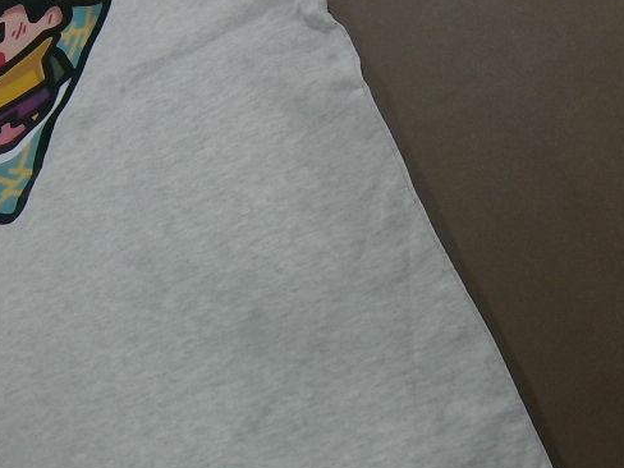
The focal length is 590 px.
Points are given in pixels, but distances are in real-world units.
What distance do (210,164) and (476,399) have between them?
0.684 ft

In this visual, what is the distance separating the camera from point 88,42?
17.49 inches

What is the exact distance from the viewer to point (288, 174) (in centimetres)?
34.6

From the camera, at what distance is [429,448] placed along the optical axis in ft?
0.877

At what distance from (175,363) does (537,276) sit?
198 millimetres

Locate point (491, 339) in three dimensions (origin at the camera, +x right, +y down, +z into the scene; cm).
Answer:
(8.4, 4.9, 27.2)

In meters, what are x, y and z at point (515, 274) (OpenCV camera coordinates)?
(0.098, 0.019, 0.280)

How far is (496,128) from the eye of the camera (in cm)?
30.7

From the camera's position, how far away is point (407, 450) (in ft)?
0.889

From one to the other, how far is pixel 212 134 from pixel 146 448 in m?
0.188

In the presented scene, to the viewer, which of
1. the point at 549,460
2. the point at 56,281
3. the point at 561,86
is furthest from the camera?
the point at 56,281

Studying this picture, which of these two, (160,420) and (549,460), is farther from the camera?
(160,420)

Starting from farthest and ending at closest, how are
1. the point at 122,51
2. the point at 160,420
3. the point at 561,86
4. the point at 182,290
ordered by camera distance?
the point at 122,51, the point at 182,290, the point at 160,420, the point at 561,86

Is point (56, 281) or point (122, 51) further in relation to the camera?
point (122, 51)

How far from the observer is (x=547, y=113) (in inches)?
11.80

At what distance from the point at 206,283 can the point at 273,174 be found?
0.242ft

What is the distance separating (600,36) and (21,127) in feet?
1.268

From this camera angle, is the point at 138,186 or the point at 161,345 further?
the point at 138,186

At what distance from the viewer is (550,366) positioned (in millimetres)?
261

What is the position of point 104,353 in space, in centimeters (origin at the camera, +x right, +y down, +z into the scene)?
(-12.2, 7.0, 35.2)

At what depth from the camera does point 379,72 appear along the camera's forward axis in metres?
0.347

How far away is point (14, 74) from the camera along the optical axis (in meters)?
0.462

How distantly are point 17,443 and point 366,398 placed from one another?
0.708 feet
